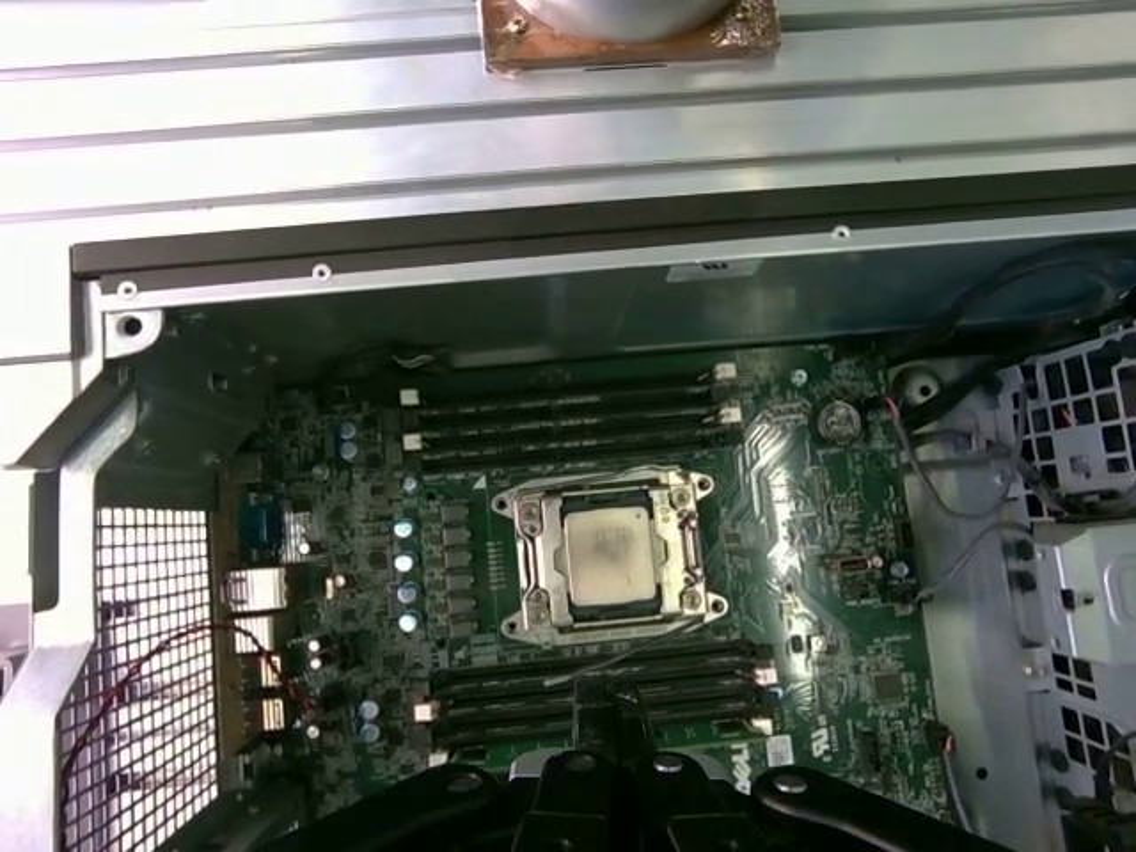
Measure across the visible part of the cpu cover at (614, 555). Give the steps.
Physical size ≈ 8.3 cm
Endpoints: (519, 567), (700, 546)
Apparent size = √((700 - 519)² + (567 - 546)²) = 182 px
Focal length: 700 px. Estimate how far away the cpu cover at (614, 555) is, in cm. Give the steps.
Depth = focal length × physical size / apparent size = 700 × 8.3 / 182 = 31.9 cm
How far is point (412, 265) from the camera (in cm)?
18.3
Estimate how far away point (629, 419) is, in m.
0.330
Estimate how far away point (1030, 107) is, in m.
0.384
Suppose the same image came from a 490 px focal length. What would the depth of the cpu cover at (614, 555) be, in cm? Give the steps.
Depth = focal length × physical size / apparent size = 490 × 8.3 / 182 = 22.3 cm
